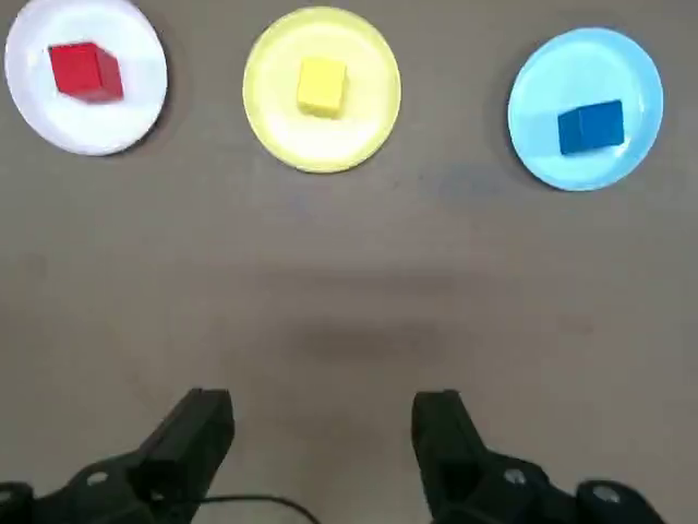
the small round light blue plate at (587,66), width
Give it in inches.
Somewhere near 7.3 inches.
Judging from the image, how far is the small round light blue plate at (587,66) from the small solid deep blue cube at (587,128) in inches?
roughly 3.7 inches
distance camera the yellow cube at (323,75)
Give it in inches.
About 17.9 inches from the camera.
